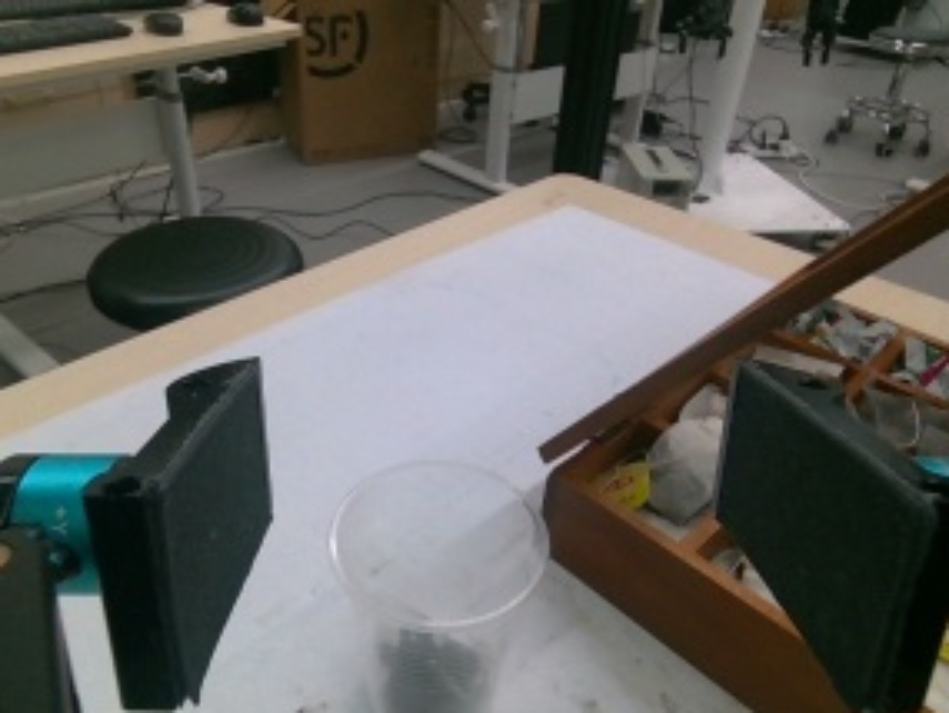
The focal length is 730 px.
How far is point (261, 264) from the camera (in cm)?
105.6
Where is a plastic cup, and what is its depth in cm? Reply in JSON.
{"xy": [437, 528], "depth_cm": 26.6}
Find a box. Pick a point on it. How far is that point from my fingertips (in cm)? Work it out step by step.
Where the fingertips would meet: at (491, 447), depth ≈ 11.4 cm
Box: at (364, 58), depth ≈ 243.8 cm
Ahead = object depth - fingertip depth = 243.8 - 11.4 = 232.4 cm
Right of the fingertips ≈ -23.1 cm
Down from the fingertips ≈ -116.3 cm
Total distance = √(ahead² + right² + down²) = √(232.4² + (-23.1)² + (-116.3)²) = 260.9 cm
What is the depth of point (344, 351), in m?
0.482
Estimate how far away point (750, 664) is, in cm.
27.7
